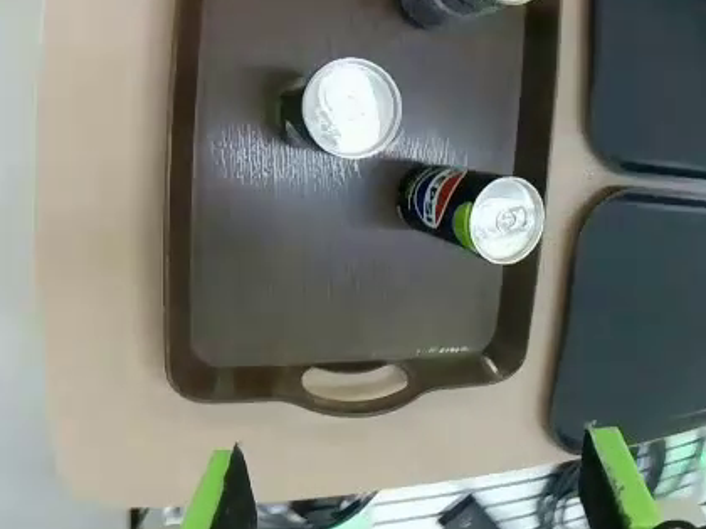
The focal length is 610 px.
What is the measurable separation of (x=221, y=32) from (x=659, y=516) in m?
0.380

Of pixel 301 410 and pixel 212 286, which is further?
pixel 301 410

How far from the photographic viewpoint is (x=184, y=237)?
0.407 meters

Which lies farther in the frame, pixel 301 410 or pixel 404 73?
pixel 301 410

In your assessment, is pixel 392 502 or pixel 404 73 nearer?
pixel 404 73

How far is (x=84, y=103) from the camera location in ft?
1.218

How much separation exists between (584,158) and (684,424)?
1.120 feet

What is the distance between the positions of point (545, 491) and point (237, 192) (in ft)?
2.028

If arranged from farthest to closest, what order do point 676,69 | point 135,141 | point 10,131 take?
1. point 10,131
2. point 676,69
3. point 135,141

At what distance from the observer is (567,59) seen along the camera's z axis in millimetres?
468

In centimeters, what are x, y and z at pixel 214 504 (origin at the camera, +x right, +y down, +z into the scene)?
(-2.9, 5.0, 11.8)

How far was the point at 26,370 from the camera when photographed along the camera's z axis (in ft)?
3.704

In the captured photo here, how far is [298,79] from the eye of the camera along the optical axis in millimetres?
407

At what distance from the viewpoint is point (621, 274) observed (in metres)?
0.530

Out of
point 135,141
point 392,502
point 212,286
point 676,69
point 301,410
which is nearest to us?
point 135,141

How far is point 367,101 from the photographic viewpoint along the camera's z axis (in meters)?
0.305

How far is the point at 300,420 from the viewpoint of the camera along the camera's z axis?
0.469m

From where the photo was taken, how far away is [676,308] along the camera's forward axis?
0.564m

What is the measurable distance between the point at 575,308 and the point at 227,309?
30.2 centimetres

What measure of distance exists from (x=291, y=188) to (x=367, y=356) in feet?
0.472

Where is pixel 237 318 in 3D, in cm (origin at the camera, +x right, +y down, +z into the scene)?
(-8.3, 3.9, 43.4)

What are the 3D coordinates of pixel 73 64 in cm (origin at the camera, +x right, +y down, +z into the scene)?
(-18.7, -13.3, 36.2)

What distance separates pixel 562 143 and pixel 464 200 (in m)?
0.187
